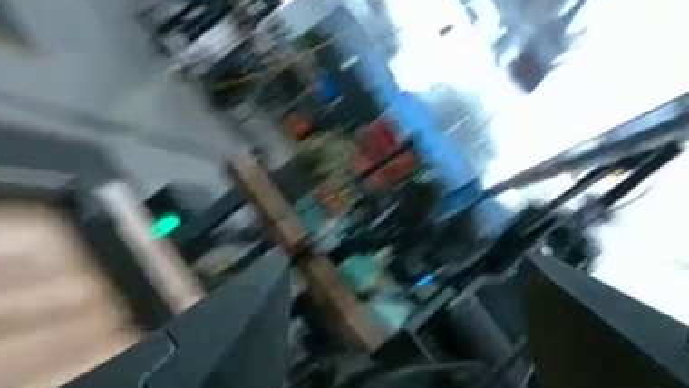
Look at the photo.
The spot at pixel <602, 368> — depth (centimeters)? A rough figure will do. 8 cm
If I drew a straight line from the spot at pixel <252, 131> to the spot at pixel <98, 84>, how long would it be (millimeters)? 1972 mm
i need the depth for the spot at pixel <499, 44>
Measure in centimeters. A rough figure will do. 516 cm
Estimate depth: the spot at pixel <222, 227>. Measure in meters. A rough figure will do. 2.05 m
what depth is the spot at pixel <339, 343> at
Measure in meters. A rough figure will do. 1.59 m
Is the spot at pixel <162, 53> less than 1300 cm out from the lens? Yes
